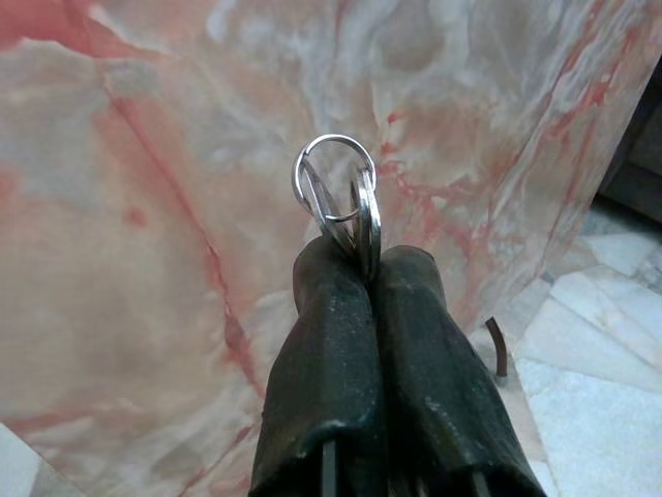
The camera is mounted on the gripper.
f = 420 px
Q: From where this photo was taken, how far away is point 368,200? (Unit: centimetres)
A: 8.3 centimetres
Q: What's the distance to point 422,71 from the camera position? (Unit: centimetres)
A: 29.6 centimetres
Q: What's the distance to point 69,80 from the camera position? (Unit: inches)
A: 6.6 inches
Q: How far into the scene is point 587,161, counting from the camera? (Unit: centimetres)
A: 62.4 centimetres
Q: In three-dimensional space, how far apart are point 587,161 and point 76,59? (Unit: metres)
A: 0.670 metres
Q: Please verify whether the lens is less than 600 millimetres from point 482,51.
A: yes
